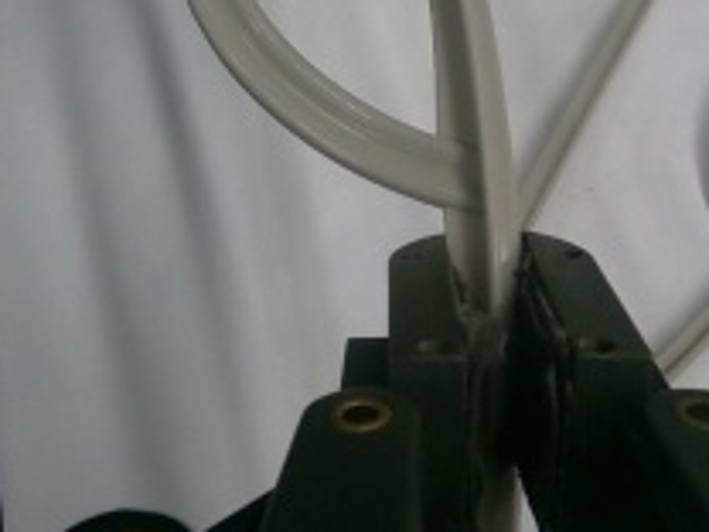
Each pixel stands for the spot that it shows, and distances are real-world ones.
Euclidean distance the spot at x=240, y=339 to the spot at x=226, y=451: 3.6 cm
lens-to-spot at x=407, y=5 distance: 30.0 cm
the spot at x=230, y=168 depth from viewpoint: 26.7 cm
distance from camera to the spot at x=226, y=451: 23.2 cm
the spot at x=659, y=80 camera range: 29.7 cm
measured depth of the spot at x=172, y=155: 26.7 cm
